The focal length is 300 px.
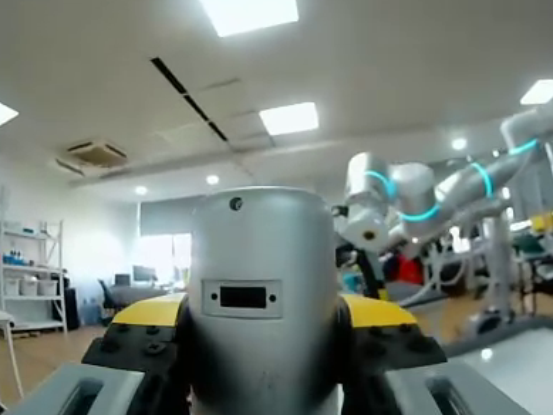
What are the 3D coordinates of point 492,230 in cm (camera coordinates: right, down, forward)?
(161.9, 23.3, 184.5)

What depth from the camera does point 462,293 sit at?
434.7 centimetres

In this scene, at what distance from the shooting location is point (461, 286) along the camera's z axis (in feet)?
14.394

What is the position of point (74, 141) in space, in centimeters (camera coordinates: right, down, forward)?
(-259.5, -76.9, 317.5)

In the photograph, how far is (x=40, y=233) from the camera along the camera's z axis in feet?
11.592

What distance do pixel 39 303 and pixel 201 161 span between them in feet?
11.487

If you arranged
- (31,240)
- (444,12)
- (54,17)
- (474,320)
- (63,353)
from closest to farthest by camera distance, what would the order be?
(54,17) < (444,12) < (474,320) < (63,353) < (31,240)

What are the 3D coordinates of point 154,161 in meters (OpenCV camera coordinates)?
(-1.819, -0.654, 4.189)

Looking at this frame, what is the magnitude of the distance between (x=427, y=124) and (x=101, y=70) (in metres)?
3.981

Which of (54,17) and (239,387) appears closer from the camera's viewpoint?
(239,387)

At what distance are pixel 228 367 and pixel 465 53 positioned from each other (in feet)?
10.446

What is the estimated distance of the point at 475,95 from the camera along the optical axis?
2972mm

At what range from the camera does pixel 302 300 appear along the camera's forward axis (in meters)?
0.085

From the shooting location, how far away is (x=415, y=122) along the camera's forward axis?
145.30 inches

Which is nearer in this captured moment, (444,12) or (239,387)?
(239,387)

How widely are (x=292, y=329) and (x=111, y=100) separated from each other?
10.119 feet

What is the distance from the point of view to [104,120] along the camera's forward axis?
2826 mm

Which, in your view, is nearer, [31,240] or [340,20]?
[340,20]

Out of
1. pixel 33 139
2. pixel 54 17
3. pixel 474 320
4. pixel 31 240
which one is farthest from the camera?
pixel 31 240

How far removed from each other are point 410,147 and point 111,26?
168.12 inches

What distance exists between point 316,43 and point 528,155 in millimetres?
1986

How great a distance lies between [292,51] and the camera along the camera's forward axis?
7.246 ft

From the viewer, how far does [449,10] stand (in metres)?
1.705
